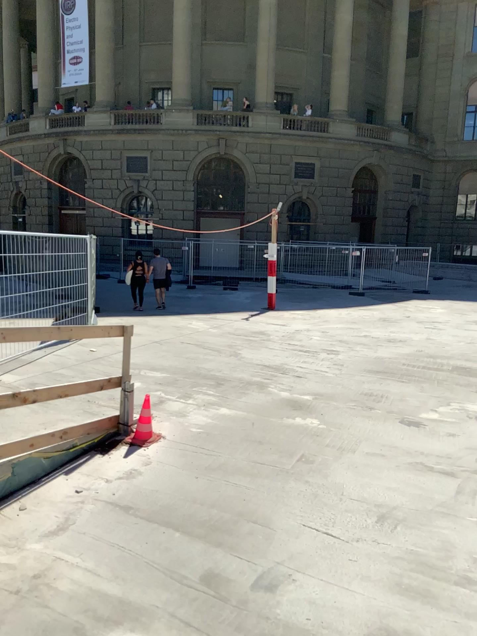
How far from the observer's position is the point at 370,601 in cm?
315

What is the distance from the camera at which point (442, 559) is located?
356 centimetres

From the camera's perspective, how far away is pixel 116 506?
13.7 ft

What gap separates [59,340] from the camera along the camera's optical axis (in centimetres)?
454

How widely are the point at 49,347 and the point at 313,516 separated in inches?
100

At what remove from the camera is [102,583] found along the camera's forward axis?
3275 millimetres

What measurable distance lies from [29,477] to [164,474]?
113 centimetres

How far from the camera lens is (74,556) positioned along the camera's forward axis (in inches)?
140

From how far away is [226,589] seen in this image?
127 inches

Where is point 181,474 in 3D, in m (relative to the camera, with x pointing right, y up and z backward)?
(-0.51, -1.39, -4.64)

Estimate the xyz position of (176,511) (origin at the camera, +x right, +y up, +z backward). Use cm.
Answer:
(-49, -151, -407)

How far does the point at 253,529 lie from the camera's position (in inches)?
152

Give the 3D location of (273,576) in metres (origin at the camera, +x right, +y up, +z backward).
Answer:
(0.21, -1.65, -3.35)

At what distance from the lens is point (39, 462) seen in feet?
15.0
